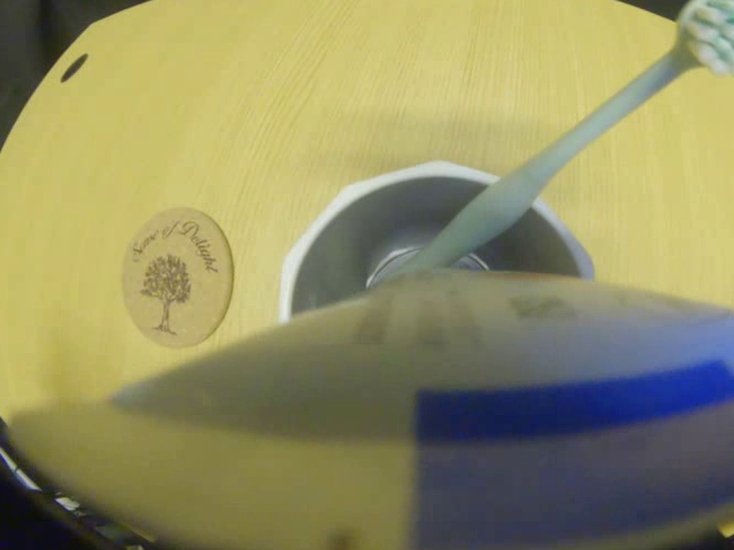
**Less than 11 cm from the camera: is that where the spot at (720,179) is? Reply YES or NO.**
NO.

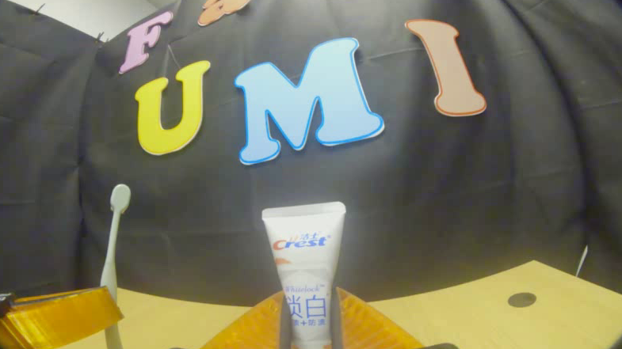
**Less than 40 cm from the camera: is that where the spot at (452,125) is? Reply YES or NO.**
NO.

